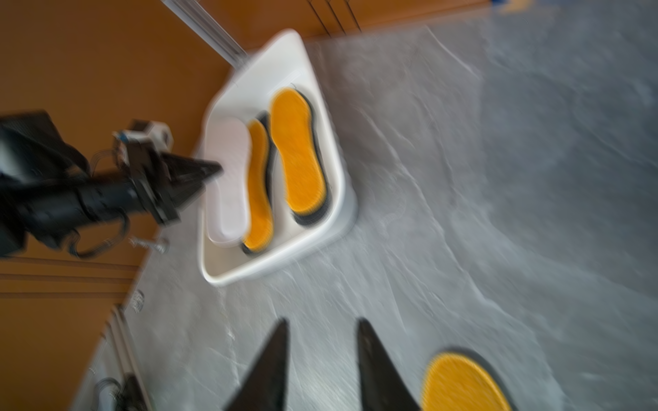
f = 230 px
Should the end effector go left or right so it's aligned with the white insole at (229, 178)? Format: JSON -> {"estimate": "left"}
